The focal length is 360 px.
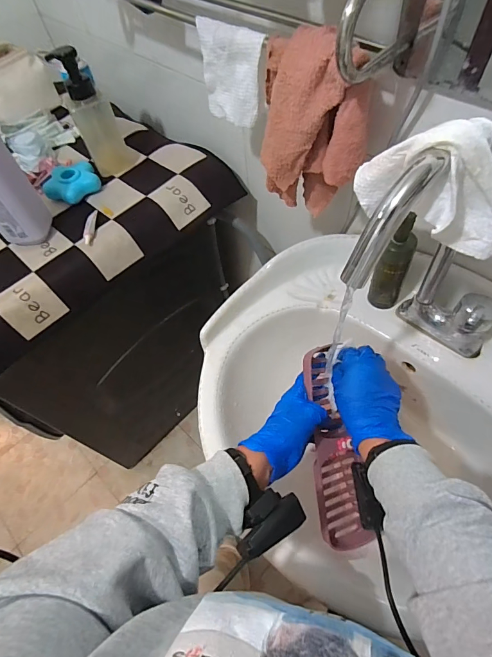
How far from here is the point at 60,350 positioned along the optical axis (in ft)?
2.273

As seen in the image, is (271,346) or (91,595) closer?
(91,595)

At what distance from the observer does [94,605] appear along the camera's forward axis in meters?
0.232

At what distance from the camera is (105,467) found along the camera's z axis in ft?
4.060

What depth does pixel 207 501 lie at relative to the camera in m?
0.322

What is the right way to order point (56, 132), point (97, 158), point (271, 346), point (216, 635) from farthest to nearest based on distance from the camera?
point (56, 132), point (97, 158), point (271, 346), point (216, 635)

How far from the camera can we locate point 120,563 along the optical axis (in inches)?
9.94

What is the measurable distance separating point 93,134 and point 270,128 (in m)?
0.410

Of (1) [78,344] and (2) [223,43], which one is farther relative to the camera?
(1) [78,344]

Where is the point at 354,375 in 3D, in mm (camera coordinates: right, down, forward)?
(127, 55, 422)

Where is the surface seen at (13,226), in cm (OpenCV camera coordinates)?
(-37.8, -16.5, 58.5)

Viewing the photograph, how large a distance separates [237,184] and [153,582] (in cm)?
66.5

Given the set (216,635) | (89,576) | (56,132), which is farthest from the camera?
(56,132)

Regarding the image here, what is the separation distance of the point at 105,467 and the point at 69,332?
29.73 inches

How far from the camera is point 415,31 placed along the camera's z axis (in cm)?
37.3

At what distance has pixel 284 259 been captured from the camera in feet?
2.028

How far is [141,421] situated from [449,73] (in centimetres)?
98.8

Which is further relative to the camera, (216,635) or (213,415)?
(213,415)

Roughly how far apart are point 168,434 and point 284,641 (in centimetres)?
108.7

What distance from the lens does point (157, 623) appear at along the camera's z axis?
227mm

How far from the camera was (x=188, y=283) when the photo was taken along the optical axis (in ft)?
2.824

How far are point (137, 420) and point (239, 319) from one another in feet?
1.900

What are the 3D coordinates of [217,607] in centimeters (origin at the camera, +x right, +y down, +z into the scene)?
(-2.0, 19.6, 25.3)
